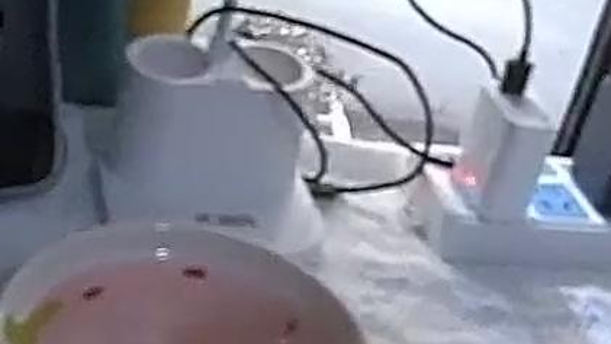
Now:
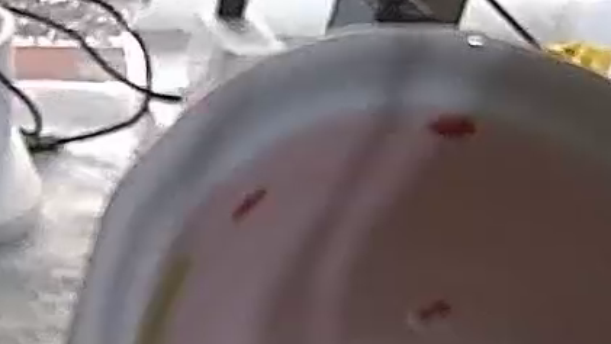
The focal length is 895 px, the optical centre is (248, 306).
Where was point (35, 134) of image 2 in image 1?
[316, 180]
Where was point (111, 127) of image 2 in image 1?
[382, 183]
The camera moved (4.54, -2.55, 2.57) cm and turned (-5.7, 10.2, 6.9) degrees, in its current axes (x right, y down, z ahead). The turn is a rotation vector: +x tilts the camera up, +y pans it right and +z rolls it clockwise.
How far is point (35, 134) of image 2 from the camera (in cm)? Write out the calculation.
Same point in image 1: (316, 180)
Lens distortion: too large to triangulate
Depth ≈ 41.8 cm
